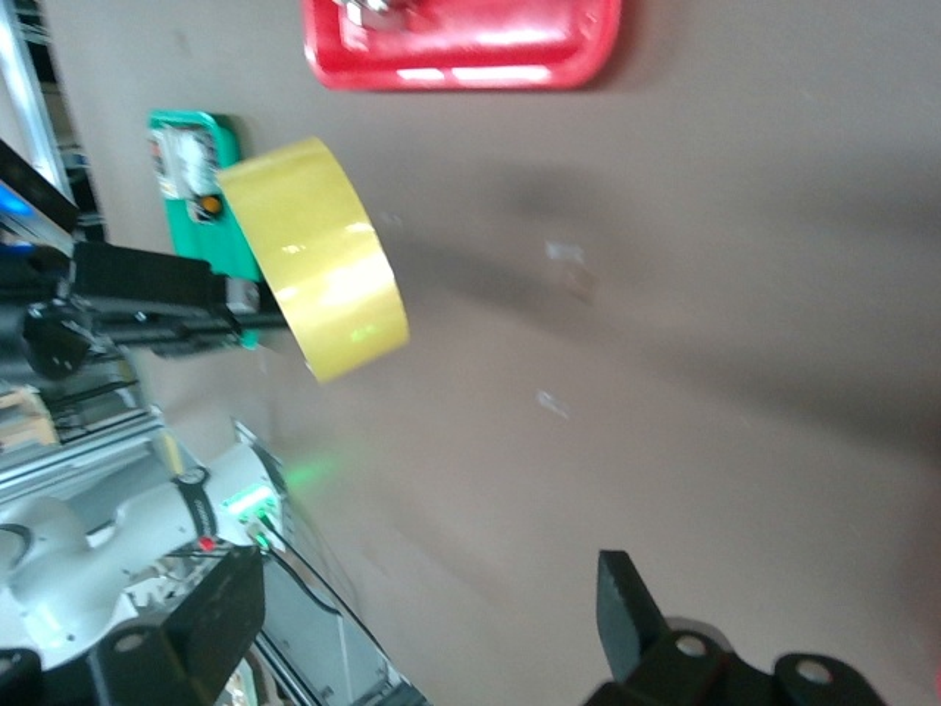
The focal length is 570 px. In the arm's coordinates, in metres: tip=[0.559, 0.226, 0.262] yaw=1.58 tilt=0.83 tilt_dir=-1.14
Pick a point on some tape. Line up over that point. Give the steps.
Tape: pixel (316, 258)
Going straight down, the gripper lands at: (767, 321)
Error right in the image: about -0.145 m
Error up in the image: about 0.052 m
Image right, in the arm's axes = (cos(yaw), sin(yaw)) = (cos(1.58), sin(1.58)) = (-0.009, 1.000)
Image up, in the arm's axes = (-sin(yaw), cos(yaw)) = (-1.000, -0.009)
Move = error right * image right + error up * image up = -0.145 * (-0.009, 1.000) + 0.052 * (-1.000, -0.009) = (-0.051, -0.145) m
Target = tip + move = (0.559, 0.226) + (-0.051, -0.145) = (0.508, 0.081) m
Length of the move = sqrt((-0.051)^2 + (-0.145)^2) = 0.154 m
Lined up before moving (within 0.02 m)? 0.154 >= 0.02, so no
